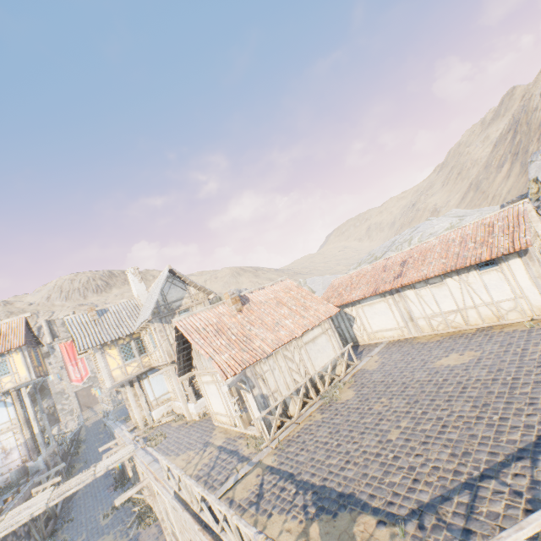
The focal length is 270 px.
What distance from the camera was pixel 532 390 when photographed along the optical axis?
287 inches

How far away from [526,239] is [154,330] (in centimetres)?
1947

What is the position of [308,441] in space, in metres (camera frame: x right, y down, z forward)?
(1.32, 6.00, 9.48)

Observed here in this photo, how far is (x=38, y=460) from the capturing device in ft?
71.4

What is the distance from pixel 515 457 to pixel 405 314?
981 cm

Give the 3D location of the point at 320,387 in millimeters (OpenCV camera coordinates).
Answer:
(2323, 5407, 12492)

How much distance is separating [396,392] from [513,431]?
403cm

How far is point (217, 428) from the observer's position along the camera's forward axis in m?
14.3

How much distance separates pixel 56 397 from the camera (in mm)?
49125

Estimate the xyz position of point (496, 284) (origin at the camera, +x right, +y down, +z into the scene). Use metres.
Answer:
(9.74, 0.60, 11.66)

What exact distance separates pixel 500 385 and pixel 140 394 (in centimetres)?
2129

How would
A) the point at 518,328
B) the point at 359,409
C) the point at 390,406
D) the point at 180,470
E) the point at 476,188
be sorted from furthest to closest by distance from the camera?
the point at 476,188 → the point at 518,328 → the point at 359,409 → the point at 390,406 → the point at 180,470

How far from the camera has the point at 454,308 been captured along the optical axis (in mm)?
13109

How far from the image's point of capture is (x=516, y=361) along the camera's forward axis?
8859 millimetres

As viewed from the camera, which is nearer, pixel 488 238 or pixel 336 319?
pixel 488 238

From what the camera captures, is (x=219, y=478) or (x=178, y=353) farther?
(x=178, y=353)

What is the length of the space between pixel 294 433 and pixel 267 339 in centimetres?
387

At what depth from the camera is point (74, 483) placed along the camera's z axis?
14469mm

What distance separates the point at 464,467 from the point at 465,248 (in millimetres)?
9721

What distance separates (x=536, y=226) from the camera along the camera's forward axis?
12.5m

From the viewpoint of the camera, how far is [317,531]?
5.95 meters

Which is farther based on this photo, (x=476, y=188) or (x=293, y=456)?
(x=476, y=188)

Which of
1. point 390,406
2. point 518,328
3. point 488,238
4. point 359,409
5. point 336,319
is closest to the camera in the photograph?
point 390,406
